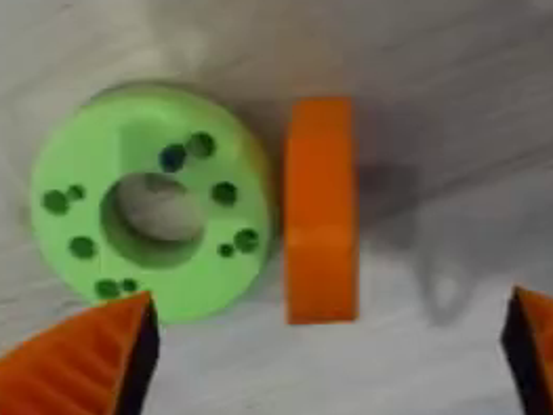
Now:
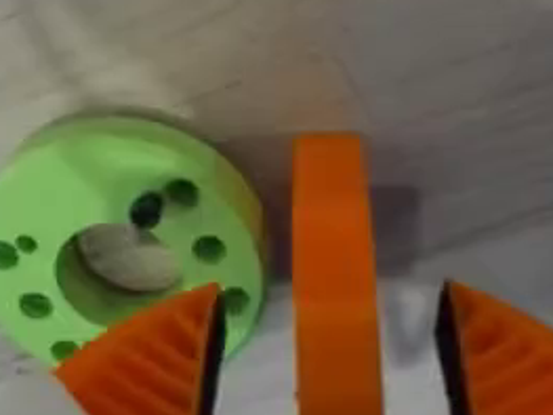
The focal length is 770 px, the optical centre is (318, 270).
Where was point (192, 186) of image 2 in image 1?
[210, 140]
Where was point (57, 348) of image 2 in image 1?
[99, 286]
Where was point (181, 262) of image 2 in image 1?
[202, 206]
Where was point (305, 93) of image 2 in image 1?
[304, 63]
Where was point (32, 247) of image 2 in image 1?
[81, 196]
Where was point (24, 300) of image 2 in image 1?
[73, 243]
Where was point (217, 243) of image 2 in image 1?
[232, 189]
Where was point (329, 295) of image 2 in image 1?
[315, 205]
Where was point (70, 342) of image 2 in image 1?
[108, 281]
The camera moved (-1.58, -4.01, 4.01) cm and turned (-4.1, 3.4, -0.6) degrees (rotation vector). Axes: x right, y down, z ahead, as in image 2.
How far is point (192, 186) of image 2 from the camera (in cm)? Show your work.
In image 1: (210, 140)
Lens distortion: small
With the camera's turn undone = (210, 140) rotated by (4.1, -3.4, 0.6) degrees = (163, 79)
Disparity in y = 79 - 186 = -107 px
Pixels from centre = 79 - 270 = -191 px
Depth = (focal length * move down - pixels from centre * move ahead) / disparity = (770 * (-4.01) - (-191) * 4.01) / (-107) = (-3087.7 - (-765.91)) / (-107) = -2321.79 / (-107) = 21.7 cm
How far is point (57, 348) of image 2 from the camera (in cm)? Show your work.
In image 1: (99, 286)
Lens distortion: small
With the camera's turn undone = (99, 286) rotated by (4.1, -3.4, 0.6) degrees = (49, 228)
Disparity in y = 228 - 348 = -120 px
Pixels from centre = 228 - 270 = -42 px
Depth = (focal length * move down - pixels from centre * move ahead) / disparity = (770 * (-4.01) - (-42) * 4.01) / (-120) = (-3087.7 - (-168.42)) / (-120) = -2919.28 / (-120) = 24.3 cm
